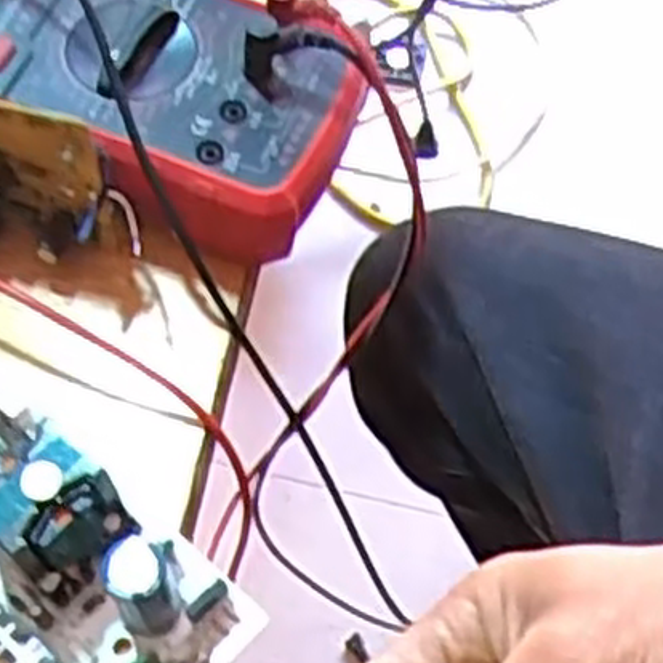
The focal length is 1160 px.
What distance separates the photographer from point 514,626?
31.7 centimetres

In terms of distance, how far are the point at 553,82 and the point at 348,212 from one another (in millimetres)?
454

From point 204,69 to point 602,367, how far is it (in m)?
0.238

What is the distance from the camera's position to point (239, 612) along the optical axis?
1.101 feet

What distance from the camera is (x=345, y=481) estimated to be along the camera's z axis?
0.933 metres

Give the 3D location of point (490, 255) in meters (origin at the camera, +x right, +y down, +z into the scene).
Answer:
(0.081, -0.038, 0.596)

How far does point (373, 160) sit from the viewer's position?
105.0 cm

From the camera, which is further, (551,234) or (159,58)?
(551,234)

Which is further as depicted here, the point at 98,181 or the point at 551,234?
the point at 551,234

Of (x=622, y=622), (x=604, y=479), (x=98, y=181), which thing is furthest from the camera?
(x=604, y=479)

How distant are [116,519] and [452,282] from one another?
0.966 ft

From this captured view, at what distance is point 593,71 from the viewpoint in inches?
56.43

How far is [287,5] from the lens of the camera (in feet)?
1.282

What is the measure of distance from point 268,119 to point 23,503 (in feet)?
0.505

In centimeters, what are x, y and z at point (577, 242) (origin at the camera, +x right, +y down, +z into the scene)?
(12.4, -4.5, 59.8)

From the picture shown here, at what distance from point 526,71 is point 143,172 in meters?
1.054

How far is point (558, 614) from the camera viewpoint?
1.000 ft

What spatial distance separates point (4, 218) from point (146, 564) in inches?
6.10

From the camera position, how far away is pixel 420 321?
59.2 centimetres

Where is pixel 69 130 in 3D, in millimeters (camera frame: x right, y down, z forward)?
(-81, -62, 362)

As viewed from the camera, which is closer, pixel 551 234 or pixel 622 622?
pixel 622 622

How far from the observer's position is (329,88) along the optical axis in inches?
15.73

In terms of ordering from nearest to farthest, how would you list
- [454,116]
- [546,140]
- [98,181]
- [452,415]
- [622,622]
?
1. [622,622]
2. [98,181]
3. [452,415]
4. [454,116]
5. [546,140]
